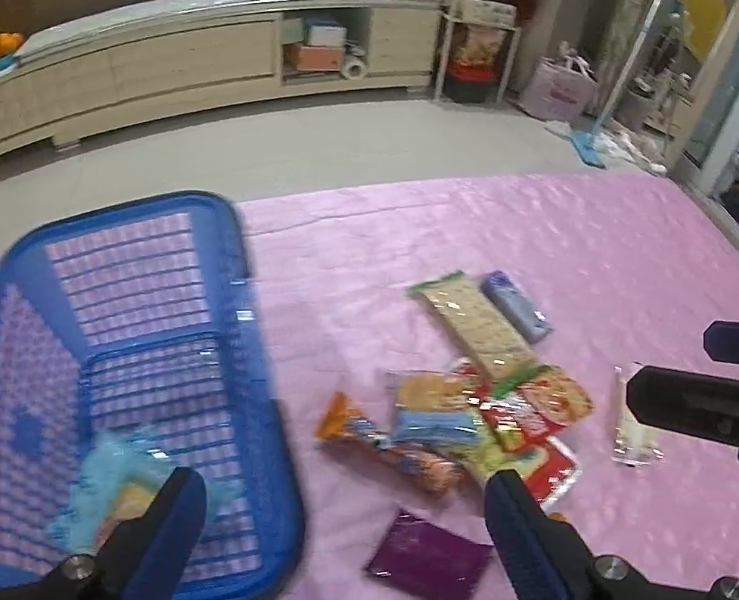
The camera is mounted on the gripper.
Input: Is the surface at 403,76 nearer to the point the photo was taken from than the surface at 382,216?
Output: Nope.
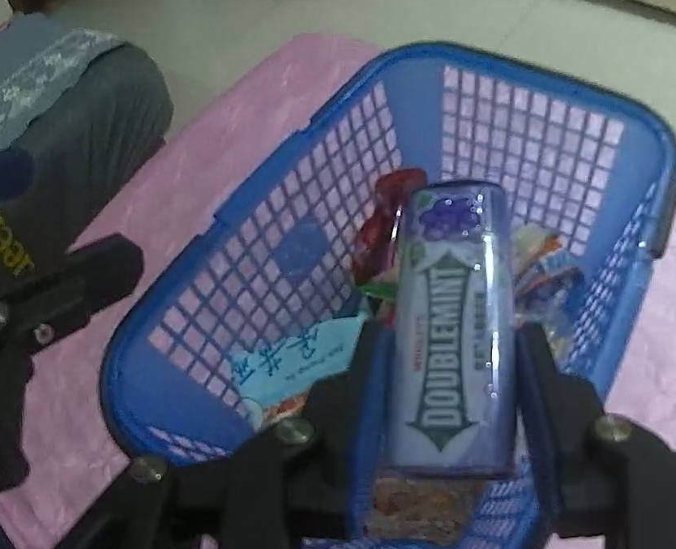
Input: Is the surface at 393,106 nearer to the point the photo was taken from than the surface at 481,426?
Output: Nope.
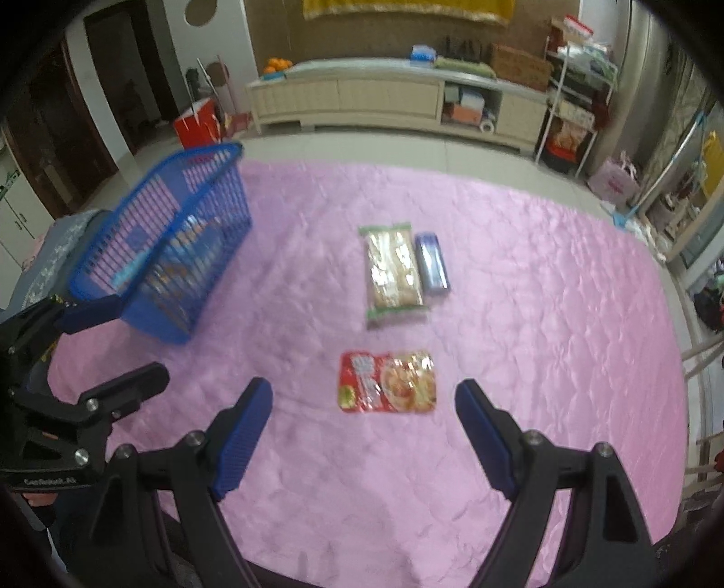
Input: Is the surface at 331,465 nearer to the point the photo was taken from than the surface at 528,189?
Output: Yep.
